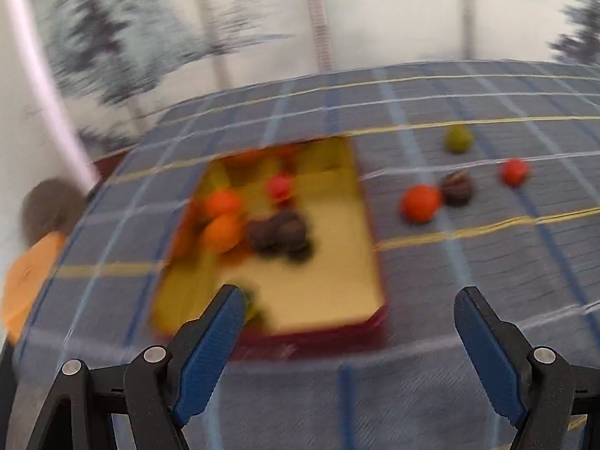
Prompt: Sharing only one half of the picture, left or right, which half would mostly show the green fruit at [460, 137]?
[1] left
[2] right
Response: 2

Prompt: Which side of the image centre has room free of the green fruit at [460, 137], right or left?
[1] left
[2] right
Response: 1

